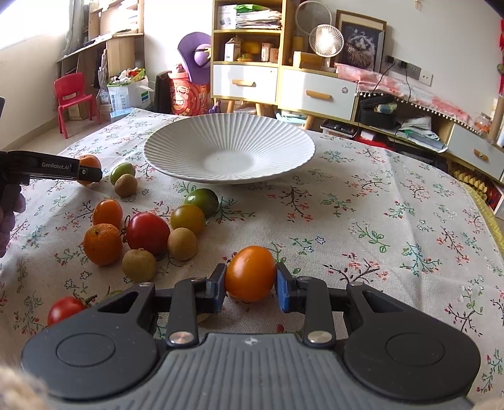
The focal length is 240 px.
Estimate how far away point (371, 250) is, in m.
0.190
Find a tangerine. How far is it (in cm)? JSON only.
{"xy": [102, 244], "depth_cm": 15.9}
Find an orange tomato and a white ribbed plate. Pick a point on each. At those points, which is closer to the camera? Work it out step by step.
Orange tomato: at (251, 273), depth: about 12.3 cm
White ribbed plate: at (212, 148), depth: about 31.7 cm
Depths: 12.3 < 31.7
Closer to the camera: orange tomato
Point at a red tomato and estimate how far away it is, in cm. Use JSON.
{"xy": [147, 231], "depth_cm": 17.1}
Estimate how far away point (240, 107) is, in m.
1.232
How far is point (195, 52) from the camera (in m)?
1.069
